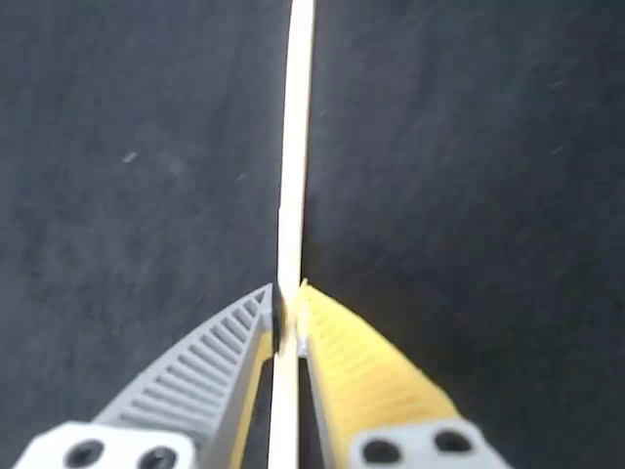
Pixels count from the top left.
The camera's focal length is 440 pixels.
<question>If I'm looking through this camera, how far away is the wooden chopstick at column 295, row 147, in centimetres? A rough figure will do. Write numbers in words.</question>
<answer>twelve centimetres</answer>
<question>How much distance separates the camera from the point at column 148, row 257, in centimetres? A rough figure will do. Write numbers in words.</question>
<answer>twelve centimetres</answer>
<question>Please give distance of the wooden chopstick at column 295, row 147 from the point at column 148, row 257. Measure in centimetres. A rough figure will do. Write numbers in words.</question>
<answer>five centimetres</answer>
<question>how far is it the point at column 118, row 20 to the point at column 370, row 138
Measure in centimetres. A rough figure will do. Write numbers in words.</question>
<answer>seven centimetres</answer>
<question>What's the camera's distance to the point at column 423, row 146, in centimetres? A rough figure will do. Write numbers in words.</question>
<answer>eleven centimetres</answer>
